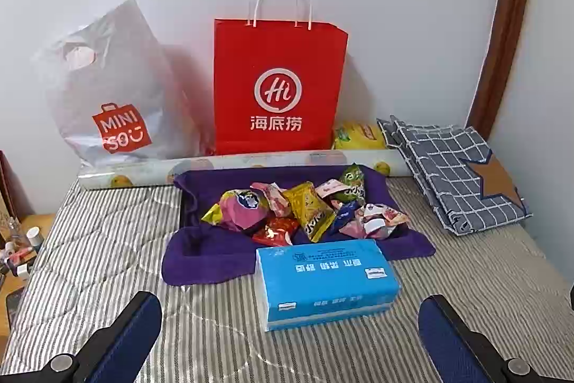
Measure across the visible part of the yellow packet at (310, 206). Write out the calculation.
Physical span ≈ 8.3 cm
Endpoints: (297, 185), (325, 231)
Span in pixels = √((325 - 297)² + (231 - 185)²) = 54 px
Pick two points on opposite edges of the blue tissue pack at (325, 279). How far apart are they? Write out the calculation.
Physical span ≈ 9.3 cm
Endpoints: (320, 243), (331, 320)
Span in pixels = √((331 - 320)² + (320 - 243)²) = 78 px
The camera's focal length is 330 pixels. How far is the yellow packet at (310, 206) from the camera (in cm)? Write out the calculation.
Distance = focal length × physical span / span in pixels = 330 × 8.3 / 54 = 50.7 cm
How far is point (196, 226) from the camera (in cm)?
47.2
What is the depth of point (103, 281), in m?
0.38
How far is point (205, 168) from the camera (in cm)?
54.3
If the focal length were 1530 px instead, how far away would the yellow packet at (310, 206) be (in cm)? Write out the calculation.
Distance = focal length × physical span / span in pixels = 1530 × 8.3 / 54 = 235.2 cm
